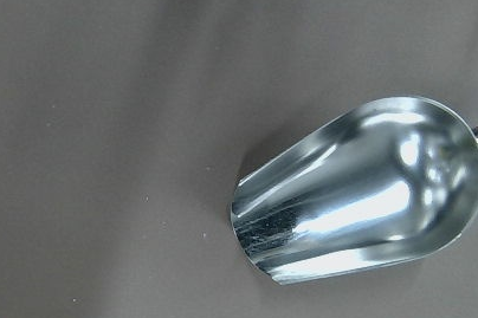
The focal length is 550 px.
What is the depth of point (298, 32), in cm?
34.9
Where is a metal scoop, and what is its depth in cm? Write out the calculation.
Location: (362, 192)
Opposite edges: (391, 97), (423, 257)
Size in the image = √((423 - 391)² + (257 - 97)²) = 163 px
Physical size ≈ 9.9 cm
Distance = focal length · physical size / size in the image = 550 · 9.9 / 163 = 33.4 cm
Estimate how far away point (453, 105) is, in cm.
35.5
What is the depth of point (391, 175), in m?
0.33
